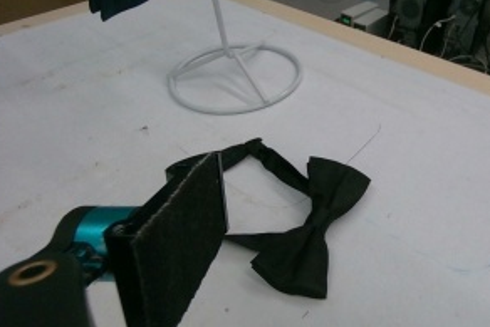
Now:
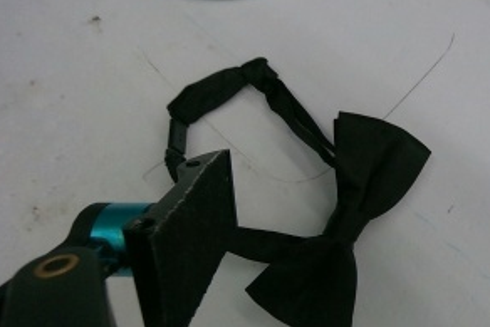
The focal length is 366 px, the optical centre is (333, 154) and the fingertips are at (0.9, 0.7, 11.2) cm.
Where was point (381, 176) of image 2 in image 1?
[340, 190]
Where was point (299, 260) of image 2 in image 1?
[285, 240]
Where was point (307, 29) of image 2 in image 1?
[287, 126]
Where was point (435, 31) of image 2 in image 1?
[368, 123]
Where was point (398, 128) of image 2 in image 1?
[349, 166]
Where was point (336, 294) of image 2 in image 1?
[314, 260]
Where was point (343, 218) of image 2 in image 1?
[317, 213]
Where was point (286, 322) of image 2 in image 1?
[279, 289]
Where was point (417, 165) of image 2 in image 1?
[363, 185]
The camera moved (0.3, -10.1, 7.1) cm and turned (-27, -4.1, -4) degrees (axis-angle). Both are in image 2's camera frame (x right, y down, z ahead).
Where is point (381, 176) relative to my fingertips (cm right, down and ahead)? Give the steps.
Same point in image 1: (340, 190)
Lens distortion: small
Corrected for the turn = (340, 190) rotated by (27, 4.1, 4) degrees = (372, 12)
Disparity in y = 12 − 176 = -164 px
Pixels from centre = 12 − 154 = -142 px
Depth = (focal length × move down − pixels from centre × move ahead) / disparity = (366 × (-10.1) − (-142) × 7.1) / (-164) = (-3696.6 − (-1008.2)) / (-164) = -2688.4 / (-164) = 16.4 cm
Right of the camera = (x − centre x) × depth / focal length = (381 − 333) × 16.4 / 366 = 2.2 cm
Down from the camera = (y − centre y) × depth / focal length = (176 − 154) × 16.4 / 366 = 1.0 cm
From the fingertips = (right, down, depth) − fingertips = (2.2, 1.0, 16.4) − (0.9, 0.7, 11.2) = (1.3, 0.3, 5.2) cm
Would closing now pinch that exact spot? no
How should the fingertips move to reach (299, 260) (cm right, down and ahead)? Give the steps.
Same point in image 1: (285, 240)
Lens distortion: small
Corrected for the turn = (285, 240) rotated by (27, 4.1, 4) degrees = (312, 62)
Disparity in y = 62 − 260 = -198 px
Pixels from centre = 62 − 154 = -92 px
Depth = (focal length × move down − pixels from centre × move ahead) / disparity = (366 × (-10.1) − (-92) × 7.1) / (-198) = (-3696.6 − (-653.2)) / (-198) = -3043.4 / (-198) = 15.4 cm
Right of the camera = (x − centre x) × depth / focal length = (299 − 333) × 15.4 / 366 = -1.4 cm
Down from the camera = (y − centre y) × depth / focal length = (260 − 154) × 15.4 / 366 = 4.5 cm
From the fingertips = (right, down, depth) − fingertips = (-1.4, 4.5, 15.4) − (0.9, 0.7, 11.2) = (-2.3, 3.8, 4.2) cm
Would closing now pinch that exact spot? no
